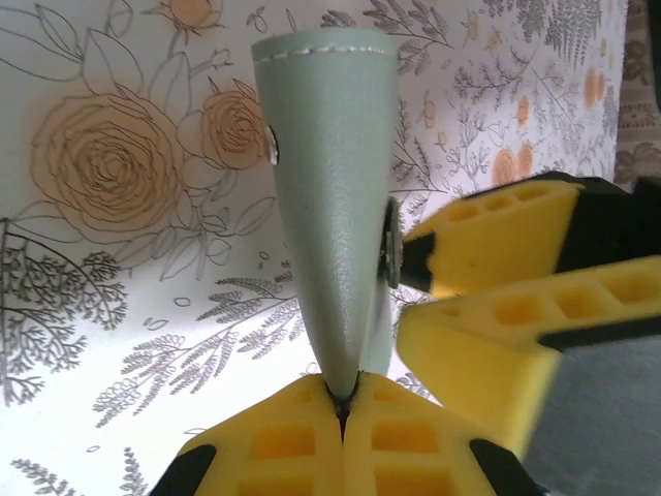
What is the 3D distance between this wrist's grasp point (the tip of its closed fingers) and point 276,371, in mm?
77

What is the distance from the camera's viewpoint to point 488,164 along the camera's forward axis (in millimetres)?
274

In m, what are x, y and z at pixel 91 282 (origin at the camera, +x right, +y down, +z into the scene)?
(-0.068, 0.010, 0.113)

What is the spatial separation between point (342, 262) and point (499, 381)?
1.64 inches

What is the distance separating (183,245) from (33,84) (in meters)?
0.057

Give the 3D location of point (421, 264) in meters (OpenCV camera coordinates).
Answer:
(0.030, 0.005, 0.139)

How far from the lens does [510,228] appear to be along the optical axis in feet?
0.434

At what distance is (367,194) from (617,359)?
2.25 inches

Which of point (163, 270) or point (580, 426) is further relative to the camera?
point (163, 270)

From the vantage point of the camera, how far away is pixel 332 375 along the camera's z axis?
85 mm

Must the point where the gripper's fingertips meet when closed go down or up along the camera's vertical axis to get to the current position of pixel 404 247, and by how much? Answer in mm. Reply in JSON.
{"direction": "up", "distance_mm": 35}

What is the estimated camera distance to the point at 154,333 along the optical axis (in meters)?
0.127

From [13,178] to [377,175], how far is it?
0.089 m

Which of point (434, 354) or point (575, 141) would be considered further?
point (575, 141)

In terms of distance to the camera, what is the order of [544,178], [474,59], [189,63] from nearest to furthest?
[189,63] → [544,178] → [474,59]

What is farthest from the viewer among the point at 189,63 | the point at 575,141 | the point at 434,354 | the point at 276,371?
the point at 575,141

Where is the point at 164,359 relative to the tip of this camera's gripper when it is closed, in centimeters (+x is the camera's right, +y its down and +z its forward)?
(-5.7, 0.2, 3.7)

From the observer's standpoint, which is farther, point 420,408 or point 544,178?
point 544,178

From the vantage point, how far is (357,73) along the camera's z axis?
0.252ft

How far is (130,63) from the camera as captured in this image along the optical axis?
11.2cm

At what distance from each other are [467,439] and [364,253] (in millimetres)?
40

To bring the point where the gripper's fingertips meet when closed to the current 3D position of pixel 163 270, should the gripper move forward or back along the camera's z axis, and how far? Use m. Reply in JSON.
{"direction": "forward", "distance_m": 0.033}

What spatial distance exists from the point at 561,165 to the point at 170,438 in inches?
15.55

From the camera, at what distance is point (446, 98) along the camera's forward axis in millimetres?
227

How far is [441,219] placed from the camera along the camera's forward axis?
142mm

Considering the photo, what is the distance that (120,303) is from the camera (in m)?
0.119

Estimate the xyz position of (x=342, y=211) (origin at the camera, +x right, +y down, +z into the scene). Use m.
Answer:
(0.002, -0.008, 0.082)
